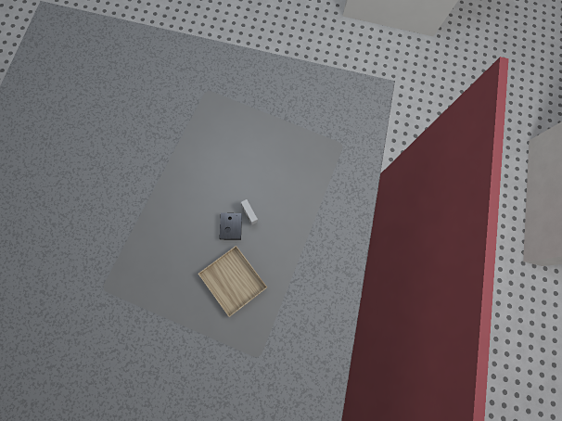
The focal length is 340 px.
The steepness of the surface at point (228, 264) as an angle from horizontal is 0°.
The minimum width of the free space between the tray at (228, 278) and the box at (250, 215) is 0.061 m.
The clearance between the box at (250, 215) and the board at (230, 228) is 0.008 m.
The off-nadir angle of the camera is 16°.
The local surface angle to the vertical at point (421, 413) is 0°.
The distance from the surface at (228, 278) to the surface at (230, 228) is 0.113 m.
